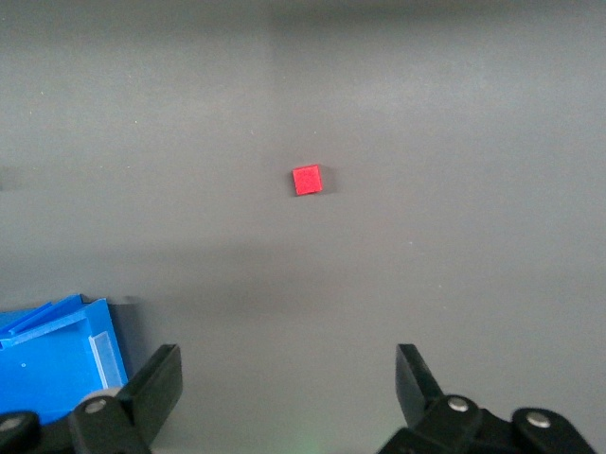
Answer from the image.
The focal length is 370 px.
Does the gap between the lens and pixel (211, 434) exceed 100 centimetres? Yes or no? no
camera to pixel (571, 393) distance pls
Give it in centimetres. Approximately 60 centimetres.
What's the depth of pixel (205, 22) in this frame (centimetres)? I'd estimate 51 centimetres.
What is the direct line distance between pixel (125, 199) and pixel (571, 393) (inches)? ~31 inches
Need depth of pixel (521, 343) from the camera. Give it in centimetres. It's about 59 centimetres away.
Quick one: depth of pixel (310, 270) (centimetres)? Maybe 58 centimetres.
